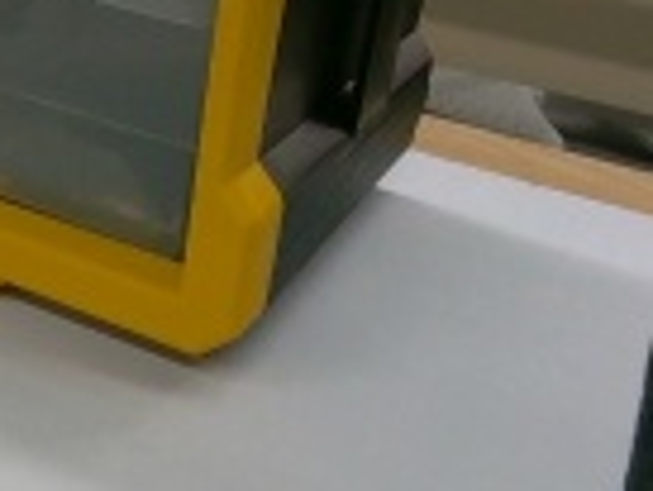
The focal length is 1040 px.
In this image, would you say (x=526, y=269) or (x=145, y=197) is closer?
(x=145, y=197)

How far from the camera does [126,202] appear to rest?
0.871 ft

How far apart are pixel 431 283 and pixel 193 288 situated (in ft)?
0.334

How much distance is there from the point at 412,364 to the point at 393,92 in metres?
0.084

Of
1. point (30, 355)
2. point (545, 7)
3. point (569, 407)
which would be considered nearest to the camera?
point (30, 355)

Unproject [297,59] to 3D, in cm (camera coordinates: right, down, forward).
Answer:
(-0.8, -4.5, 25.9)

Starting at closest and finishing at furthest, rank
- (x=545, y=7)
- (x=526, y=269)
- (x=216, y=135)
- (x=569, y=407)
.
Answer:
1. (x=216, y=135)
2. (x=569, y=407)
3. (x=526, y=269)
4. (x=545, y=7)

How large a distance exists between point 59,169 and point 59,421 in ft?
0.230

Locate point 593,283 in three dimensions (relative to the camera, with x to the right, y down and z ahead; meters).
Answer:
(0.079, 0.012, 0.348)

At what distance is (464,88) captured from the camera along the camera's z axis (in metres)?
1.454

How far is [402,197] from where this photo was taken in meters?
0.384

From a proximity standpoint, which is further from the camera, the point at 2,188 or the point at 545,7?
the point at 545,7

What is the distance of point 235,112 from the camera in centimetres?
23.3

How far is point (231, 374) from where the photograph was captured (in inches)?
10.60

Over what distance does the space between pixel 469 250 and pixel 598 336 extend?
0.174 ft

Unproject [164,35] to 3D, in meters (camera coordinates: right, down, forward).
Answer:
(-0.038, -0.049, 0.243)

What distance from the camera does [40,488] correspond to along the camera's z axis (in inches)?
8.59

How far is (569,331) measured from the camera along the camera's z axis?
320 mm

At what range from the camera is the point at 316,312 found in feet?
0.996

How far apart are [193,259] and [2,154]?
2.69 inches

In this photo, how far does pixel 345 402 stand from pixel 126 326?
58 mm

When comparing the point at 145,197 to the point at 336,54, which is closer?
the point at 145,197

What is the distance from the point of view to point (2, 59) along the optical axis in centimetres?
26.3
